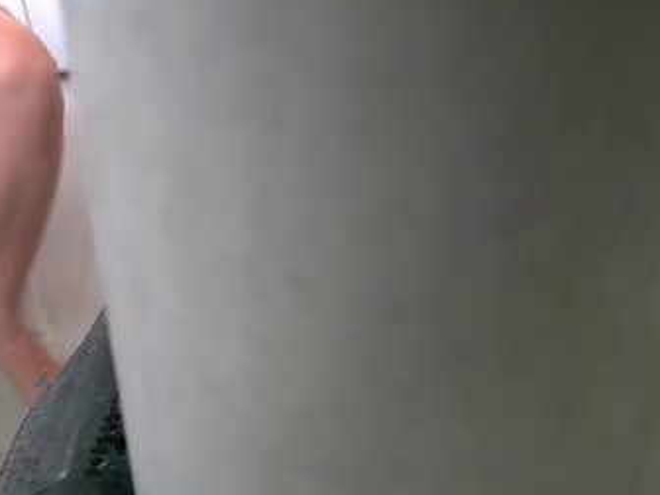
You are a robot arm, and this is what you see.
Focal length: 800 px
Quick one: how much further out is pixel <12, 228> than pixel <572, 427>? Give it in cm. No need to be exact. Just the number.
91
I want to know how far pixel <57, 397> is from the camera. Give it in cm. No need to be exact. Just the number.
7
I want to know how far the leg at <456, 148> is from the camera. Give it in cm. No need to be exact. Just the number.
5
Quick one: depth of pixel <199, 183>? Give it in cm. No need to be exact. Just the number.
5
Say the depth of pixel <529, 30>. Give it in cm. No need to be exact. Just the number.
4
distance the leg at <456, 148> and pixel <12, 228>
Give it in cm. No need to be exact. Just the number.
100
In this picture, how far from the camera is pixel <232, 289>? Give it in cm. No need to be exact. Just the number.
5
